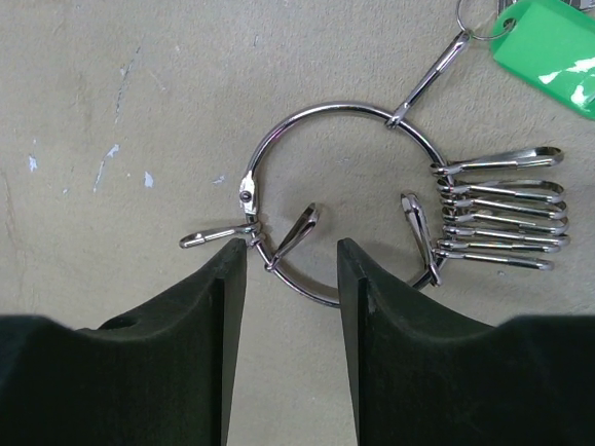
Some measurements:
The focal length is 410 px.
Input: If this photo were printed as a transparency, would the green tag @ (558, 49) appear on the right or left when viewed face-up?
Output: right
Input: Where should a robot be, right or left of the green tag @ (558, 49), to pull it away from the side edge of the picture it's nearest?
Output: left
